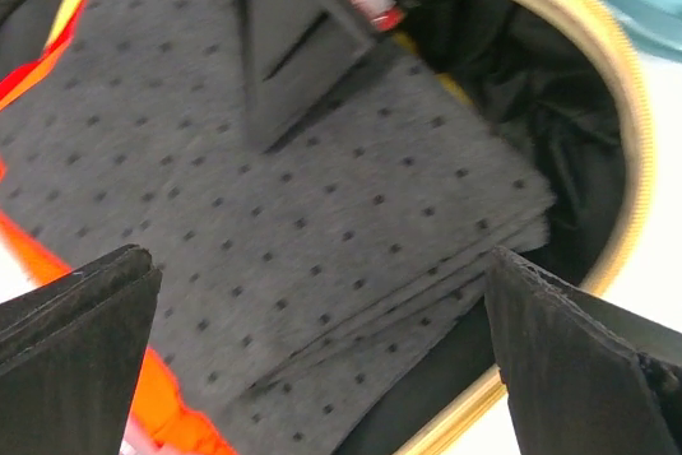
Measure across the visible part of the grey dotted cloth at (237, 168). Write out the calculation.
True span ≈ 23.8 cm
Opposite edges: (83, 16), (424, 352)
Span in the image = √((424 − 83)² + (352 − 16)²) = 479 px
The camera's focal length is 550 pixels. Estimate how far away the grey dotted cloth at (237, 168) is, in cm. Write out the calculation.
Depth = focal length × true span / span in the image = 550 × 23.8 / 479 = 27.3 cm
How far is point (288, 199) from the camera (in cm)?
25.6
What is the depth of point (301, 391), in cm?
26.3
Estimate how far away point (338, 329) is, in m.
0.247
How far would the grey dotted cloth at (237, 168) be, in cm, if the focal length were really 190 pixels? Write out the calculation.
Depth = focal length × true span / span in the image = 190 × 23.8 / 479 = 9.4 cm
